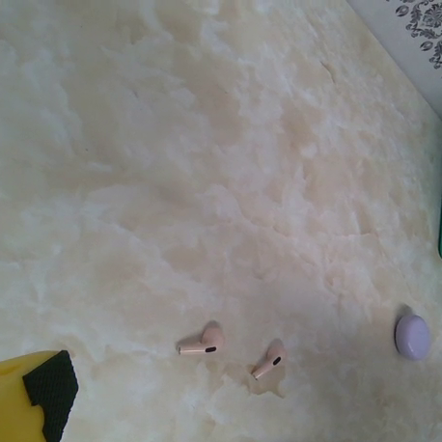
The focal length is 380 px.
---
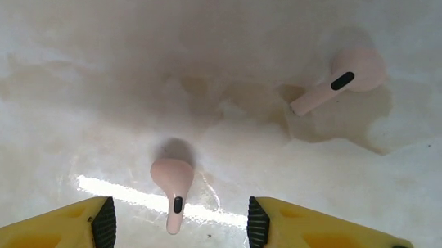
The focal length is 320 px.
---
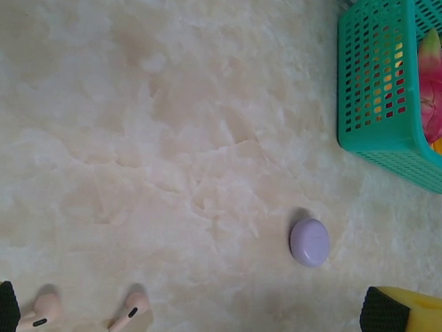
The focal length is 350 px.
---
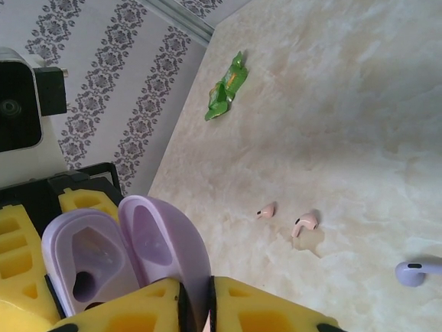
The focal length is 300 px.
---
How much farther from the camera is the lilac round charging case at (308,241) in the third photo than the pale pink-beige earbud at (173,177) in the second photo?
224 millimeters
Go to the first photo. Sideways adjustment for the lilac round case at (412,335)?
right 161 millimeters
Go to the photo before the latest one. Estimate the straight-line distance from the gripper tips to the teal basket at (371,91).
~389 millimeters
